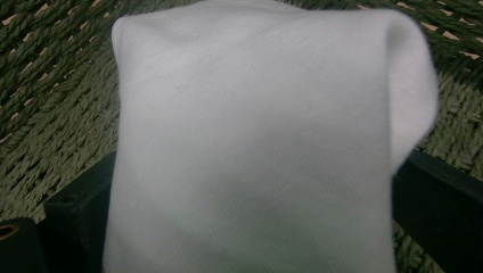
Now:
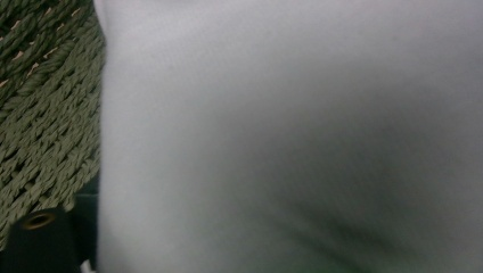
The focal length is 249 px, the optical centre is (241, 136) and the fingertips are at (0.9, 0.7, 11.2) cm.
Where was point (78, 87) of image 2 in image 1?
[94, 103]
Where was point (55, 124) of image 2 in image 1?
[73, 137]
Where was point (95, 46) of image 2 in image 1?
[109, 67]
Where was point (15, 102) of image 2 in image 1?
[37, 118]
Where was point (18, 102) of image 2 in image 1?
[40, 118]
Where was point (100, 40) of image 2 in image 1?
[114, 62]
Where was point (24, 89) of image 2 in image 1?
[46, 105]
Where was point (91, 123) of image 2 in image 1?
[106, 136]
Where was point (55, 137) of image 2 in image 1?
[74, 148]
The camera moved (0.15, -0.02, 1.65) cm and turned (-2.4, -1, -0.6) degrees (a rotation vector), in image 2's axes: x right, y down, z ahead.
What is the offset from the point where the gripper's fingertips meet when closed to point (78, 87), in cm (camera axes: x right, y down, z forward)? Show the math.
Same point in image 1: (94, 103)
Lens distortion: small
Without the rotation = (94, 103) rotated by (2.4, 1, 0.6) degrees = (99, 91)
Parallax in x = 99 - 78 = 21 px
Pixels from centre = 99 - 241 = -142 px
Depth = (focal length · move right - pixels from centre · move ahead) / parallax = (249 · 0.15 - (-142) · 1.65) / 21 = (37.35 - (-234.3)) / 21 = 271.65 / 21 = 12.9 cm
Right of the camera ≈ -8.6 cm
Down from the camera ≈ -2.6 cm
Offset = (right, down, depth) - fingertips = (-8.6, -2.6, 12.9) - (0.9, 0.7, 11.2) = (-9.5, -3.3, 1.7) cm
Between the fingers? no
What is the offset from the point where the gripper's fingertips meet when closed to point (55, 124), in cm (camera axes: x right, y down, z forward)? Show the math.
Same point in image 1: (73, 137)
Lens distortion: small
Without the rotation = (73, 137) rotated by (2.4, 1, 0.6) degrees = (79, 125)
Parallax in x = 79 - 55 = 24 px
Pixels from centre = 79 - 241 = -162 px
Depth = (focal length · move right - pixels from centre · move ahead) / parallax = (249 · 0.15 - (-162) · 1.65) / 24 = (37.35 - (-267.3)) / 24 = 304.65 / 24 = 12.7 cm
Right of the camera = (x - centre x) · depth / focal length = (55 - 241) · 12.7 / 249 = -9.5 cm
Down from the camera = (y - centre y) · depth / focal length = (124 - 136) · 12.7 / 249 = -0.6 cm
Offset = (right, down, depth) - fingertips = (-9.5, -0.6, 12.7) - (0.9, 0.7, 11.2) = (-10.4, -1.3, 1.5) cm
Between the fingers? no
